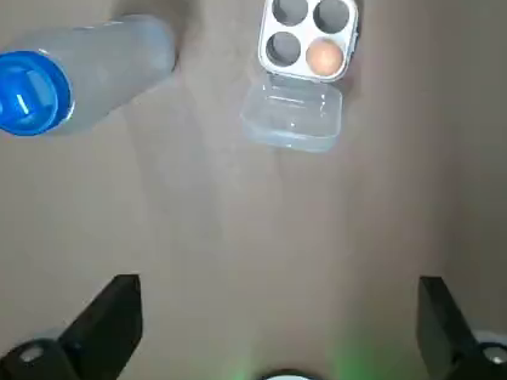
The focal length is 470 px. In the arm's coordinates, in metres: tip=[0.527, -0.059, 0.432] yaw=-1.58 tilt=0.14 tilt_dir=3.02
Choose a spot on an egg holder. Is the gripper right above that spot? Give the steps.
Egg holder: at (294, 108)
Spot straight below the gripper: (311, 81)
Gap right in the image ≈ -0.019 m
Gap up in the image ≈ -0.024 m
Image right, in the arm's axes = (cos(yaw), sin(yaw)) = (cos(-1.58), sin(-1.58)) = (-0.009, -1.000)
Image up, in the arm's axes = (-sin(yaw), cos(yaw)) = (1.000, -0.009)
Move = gap right × image right + gap up × image up = -0.019 × (-0.009, -1.000) + (-0.024) × (1.000, -0.009) = (-0.024, 0.019) m
Target = tip + move = (0.527, -0.059) + (-0.024, 0.019) = (0.503, -0.040) m
Distance to move = √((-0.024)² + 0.019²) = 0.031 m
Lined up (within 0.02 m)? 0.031 ≥ 0.02, so no
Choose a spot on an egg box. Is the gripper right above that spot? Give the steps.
Egg box: at (309, 21)
Spot straight below the gripper: (311, 81)
Gap right in the image ≈ -0.002 m
Gap up in the image ≈ 0.068 m
Image right, in the arm's axes = (cos(yaw), sin(yaw)) = (cos(-1.58), sin(-1.58)) = (-0.009, -1.000)
Image up, in the arm's axes = (-sin(yaw), cos(yaw)) = (1.000, -0.009)
Move = gap right × image right + gap up × image up = -0.002 × (-0.009, -1.000) + 0.068 × (1.000, -0.009) = (0.068, 0.001) m
Target = tip + move = (0.527, -0.059) + (0.068, 0.001) = (0.595, -0.058) m
Distance to move = √(0.068² + 0.001²) = 0.068 m
Lined up (within 0.02 m)? 0.068 ≥ 0.02, so no
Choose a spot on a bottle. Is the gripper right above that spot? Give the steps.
Bottle: at (56, 80)
Spot straight below the gripper: (311, 81)
Gap right in the image ≈ -0.184 m
Gap up in the image ≈ 0.035 m
Image right, in the arm's axes = (cos(yaw), sin(yaw)) = (cos(-1.58), sin(-1.58)) = (-0.009, -1.000)
Image up, in the arm's axes = (-sin(yaw), cos(yaw)) = (1.000, -0.009)
Move = gap right × image right + gap up × image up = -0.184 × (-0.009, -1.000) + 0.035 × (1.000, -0.009) = (0.037, 0.184) m
Target = tip + move = (0.527, -0.059) + (0.037, 0.184) = (0.564, 0.125) m
Distance to move = √(0.037² + 0.184²) = 0.188 m
Lined up (within 0.02 m)? 0.188 ≥ 0.02, so no
